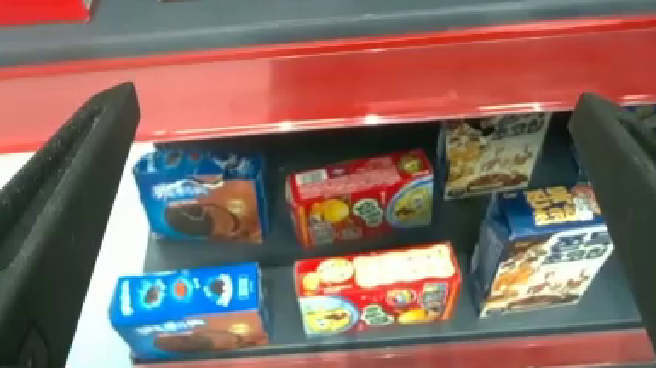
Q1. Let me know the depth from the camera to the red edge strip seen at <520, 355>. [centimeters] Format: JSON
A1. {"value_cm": 51.2}

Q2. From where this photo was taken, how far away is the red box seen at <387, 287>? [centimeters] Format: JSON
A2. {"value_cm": 46.5}

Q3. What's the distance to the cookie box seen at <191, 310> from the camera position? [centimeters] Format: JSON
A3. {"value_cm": 45.5}

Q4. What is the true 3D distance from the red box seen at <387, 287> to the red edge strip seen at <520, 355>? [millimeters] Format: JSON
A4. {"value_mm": 157}

